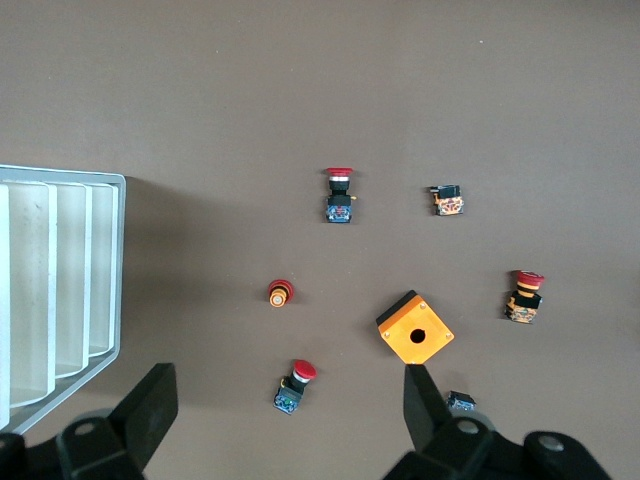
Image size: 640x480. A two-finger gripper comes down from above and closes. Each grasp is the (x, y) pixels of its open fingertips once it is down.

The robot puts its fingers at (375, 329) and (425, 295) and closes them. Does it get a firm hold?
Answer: Yes

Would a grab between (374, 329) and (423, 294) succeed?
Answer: Yes

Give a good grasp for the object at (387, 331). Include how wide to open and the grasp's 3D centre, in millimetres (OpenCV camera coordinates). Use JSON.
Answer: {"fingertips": [[378, 334], [430, 301]], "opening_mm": 90, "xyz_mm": [119, 108, 567]}

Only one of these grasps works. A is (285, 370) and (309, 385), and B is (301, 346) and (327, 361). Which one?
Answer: A

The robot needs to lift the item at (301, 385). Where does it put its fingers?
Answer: [[277, 374], [309, 391]]

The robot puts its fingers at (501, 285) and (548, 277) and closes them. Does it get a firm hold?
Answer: Yes

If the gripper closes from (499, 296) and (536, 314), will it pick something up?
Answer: Yes

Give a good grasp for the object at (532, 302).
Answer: [[495, 300], [543, 306]]

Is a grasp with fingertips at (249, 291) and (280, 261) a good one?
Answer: No

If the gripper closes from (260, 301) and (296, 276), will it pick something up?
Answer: Yes

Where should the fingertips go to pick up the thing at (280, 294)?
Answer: [[266, 280], [295, 304]]

